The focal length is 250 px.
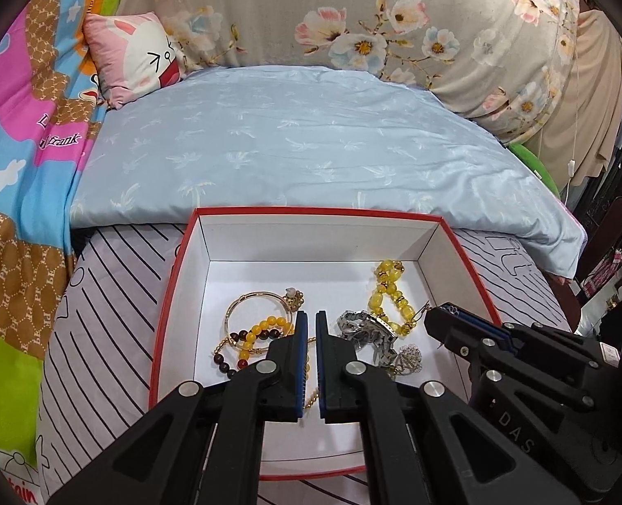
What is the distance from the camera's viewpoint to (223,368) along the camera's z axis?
16.1 centimetres

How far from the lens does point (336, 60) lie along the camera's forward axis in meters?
0.751

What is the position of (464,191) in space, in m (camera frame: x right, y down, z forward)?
(0.244, -0.096, 0.338)

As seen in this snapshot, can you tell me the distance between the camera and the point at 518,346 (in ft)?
0.300

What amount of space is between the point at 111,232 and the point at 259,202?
0.189 metres

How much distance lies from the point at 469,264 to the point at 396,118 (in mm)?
507

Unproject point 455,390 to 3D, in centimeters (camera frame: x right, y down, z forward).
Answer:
(12.5, 12.0, 16.8)

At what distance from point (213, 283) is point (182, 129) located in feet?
0.980

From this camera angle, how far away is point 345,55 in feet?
2.402

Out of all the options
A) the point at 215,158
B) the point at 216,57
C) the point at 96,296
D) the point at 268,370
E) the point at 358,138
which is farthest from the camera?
the point at 216,57

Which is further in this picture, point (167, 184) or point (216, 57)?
point (216, 57)

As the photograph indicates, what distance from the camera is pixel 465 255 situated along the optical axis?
0.625 feet

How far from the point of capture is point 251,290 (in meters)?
0.215

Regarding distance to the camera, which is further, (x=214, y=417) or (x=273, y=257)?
(x=273, y=257)

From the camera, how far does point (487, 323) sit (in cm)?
10.9

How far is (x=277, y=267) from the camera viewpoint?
23.6 centimetres

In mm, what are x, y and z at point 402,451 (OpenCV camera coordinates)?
(21, 47, 42)

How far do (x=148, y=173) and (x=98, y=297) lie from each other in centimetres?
16.2

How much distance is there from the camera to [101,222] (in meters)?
0.217

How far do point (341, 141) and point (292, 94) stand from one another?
309 mm

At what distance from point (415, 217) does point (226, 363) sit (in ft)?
0.665

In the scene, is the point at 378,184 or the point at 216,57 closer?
the point at 378,184

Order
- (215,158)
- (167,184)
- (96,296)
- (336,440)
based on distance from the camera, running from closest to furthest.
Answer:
(336,440) → (96,296) → (167,184) → (215,158)
